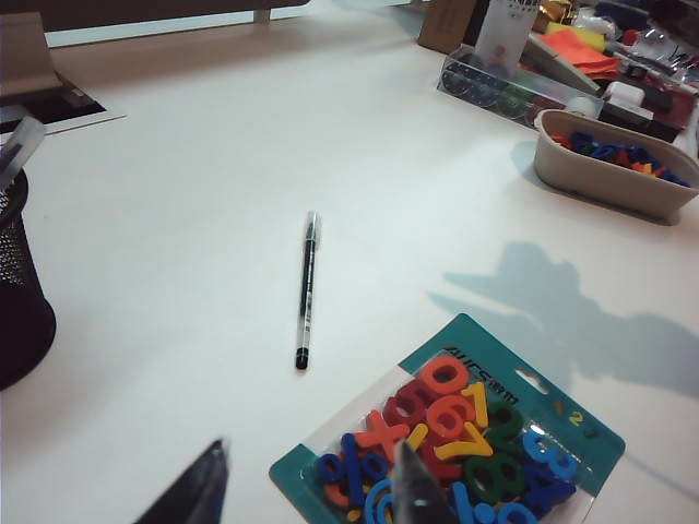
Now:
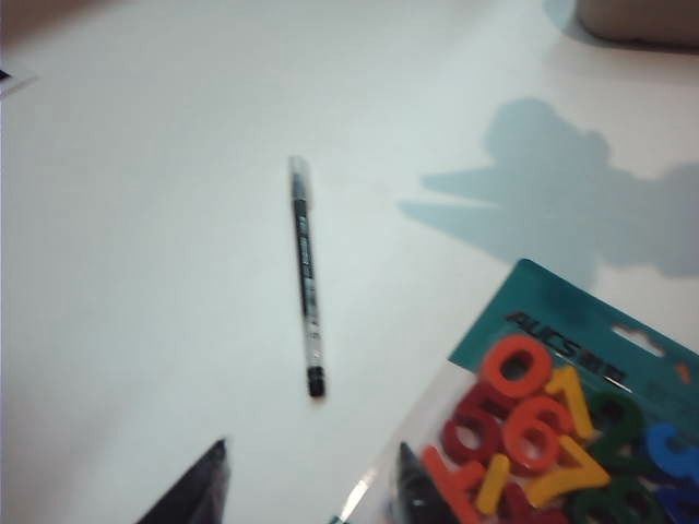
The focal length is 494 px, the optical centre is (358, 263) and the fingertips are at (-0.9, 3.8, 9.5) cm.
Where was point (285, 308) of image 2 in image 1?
[287, 308]
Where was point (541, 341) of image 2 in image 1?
[464, 365]
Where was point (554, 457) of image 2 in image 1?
[458, 433]
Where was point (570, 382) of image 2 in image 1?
[478, 391]
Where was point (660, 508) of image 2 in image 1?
[523, 477]
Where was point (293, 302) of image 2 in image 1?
[294, 306]
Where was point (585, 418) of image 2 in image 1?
[484, 414]
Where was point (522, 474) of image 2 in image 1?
[435, 438]
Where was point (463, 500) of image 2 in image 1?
[392, 445]
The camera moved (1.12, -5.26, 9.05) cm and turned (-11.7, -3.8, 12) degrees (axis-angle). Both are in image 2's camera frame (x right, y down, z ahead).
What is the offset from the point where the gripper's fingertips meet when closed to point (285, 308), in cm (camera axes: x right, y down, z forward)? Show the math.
Same point in image 1: (287, 308)
Lens distortion: small
Without the rotation = (287, 308) rotated by (11.7, 3.8, -12) degrees = (320, 218)
Parallax in y = 218 - 308 = -90 px
Pixels from centre = 218 - 263 = -45 px
Depth = (focal length × move down - pixels from centre × move ahead) / parallax = (494 × (-5.26) - (-45) × 9.05) / (-90) = (-2598.44 - (-407.25)) / (-90) = -2191.19 / (-90) = 24.3 cm
Right of the camera = (x - centre x) × depth / focal length = (285 - 358) × 24.3 / 494 = -3.6 cm
Down from the camera = (y - centre y) × depth / focal length = (308 - 263) × 24.3 / 494 = 2.2 cm
Offset = (right, down, depth) - fingertips = (-3.6, 2.2, 24.3) - (-0.9, 3.8, 9.5) = (-2.7, -1.6, 14.8) cm
Between the fingers? no
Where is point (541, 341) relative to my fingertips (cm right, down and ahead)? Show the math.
Same point in image 1: (464, 365)
Lens distortion: small
Without the rotation = (464, 365) rotated by (11.7, 3.8, -12) degrees = (505, 237)
Parallax in y = 237 - 341 = -104 px
Pixels from centre = 237 - 263 = -26 px
Depth = (focal length × move down - pixels from centre × move ahead) / parallax = (494 × (-5.26) - (-26) × 9.05) / (-104) = (-2598.44 - (-235.3)) / (-104) = -2363.14 / (-104) = 22.7 cm
Right of the camera = (x - centre x) × depth / focal length = (541 - 358) × 22.7 / 494 = 8.4 cm
Down from the camera = (y - centre y) × depth / focal length = (341 - 263) × 22.7 / 494 = 3.6 cm
Offset = (right, down, depth) - fingertips = (8.4, 3.6, 22.7) - (-0.9, 3.8, 9.5) = (9.3, -0.2, 13.2) cm
Between the fingers? no
